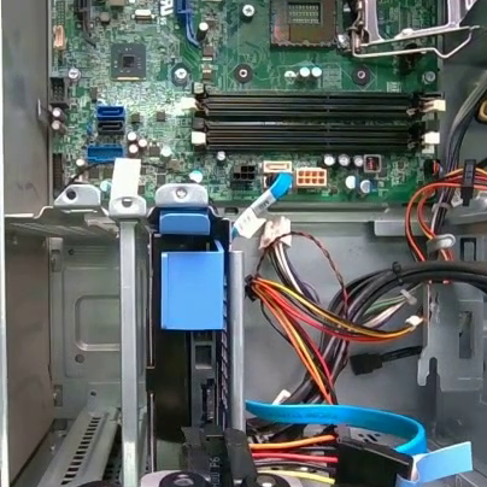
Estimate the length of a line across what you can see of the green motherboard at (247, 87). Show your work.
Real span: about 24.5 cm
Edges: (51, 87), (436, 87)
Apparent span = 436 - 51 = 385 px
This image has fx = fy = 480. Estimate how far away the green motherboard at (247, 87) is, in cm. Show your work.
Distance from the camera = focal length * real span / apparent span = 480 * 24.5 / 385 = 30.5 cm
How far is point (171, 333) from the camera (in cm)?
16.5
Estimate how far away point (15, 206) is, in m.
0.239
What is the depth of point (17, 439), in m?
0.221
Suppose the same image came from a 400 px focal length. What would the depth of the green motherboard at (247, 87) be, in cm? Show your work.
Distance from the camera = focal length * real span / apparent span = 400 * 24.5 / 385 = 25.5 cm
